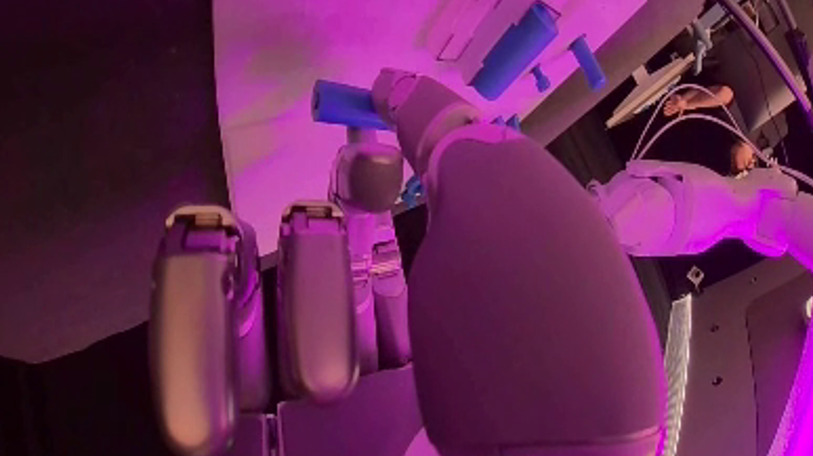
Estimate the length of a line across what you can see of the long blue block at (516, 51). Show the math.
Actual size ≈ 2.6 cm
Endpoints: (499, 35), (531, 66)
Size in the image = sqrt((531 - 499)^2 + (66 - 35)^2) = 45 px
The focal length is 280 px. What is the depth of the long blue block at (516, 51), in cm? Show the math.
Distance = focal length * actual size / size in the image = 280 * 2.6 / 45 = 16.2 cm
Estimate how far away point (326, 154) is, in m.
0.202
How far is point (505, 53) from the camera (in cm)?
15.8
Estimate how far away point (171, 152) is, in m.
0.114
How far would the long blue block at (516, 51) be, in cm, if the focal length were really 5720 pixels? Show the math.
Distance = focal length * actual size / size in the image = 5720 * 2.6 / 45 = 330.5 cm
